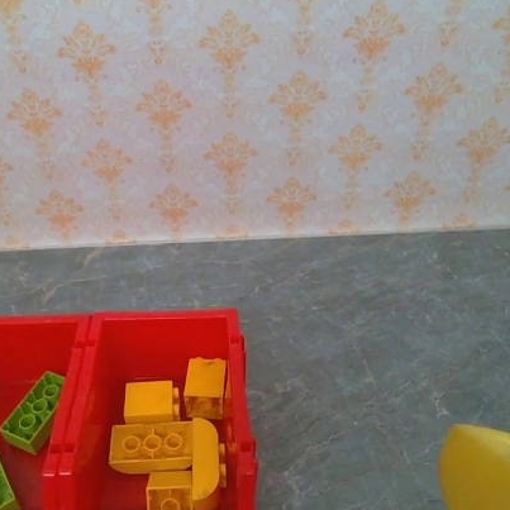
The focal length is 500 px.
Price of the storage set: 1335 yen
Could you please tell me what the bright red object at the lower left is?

A plastic bin with compartments

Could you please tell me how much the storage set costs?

1335 yen

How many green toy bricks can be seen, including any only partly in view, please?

There are two green toy bricks.

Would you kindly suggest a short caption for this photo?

Toy bricks sorted by colour

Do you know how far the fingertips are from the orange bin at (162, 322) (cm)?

31 cm.

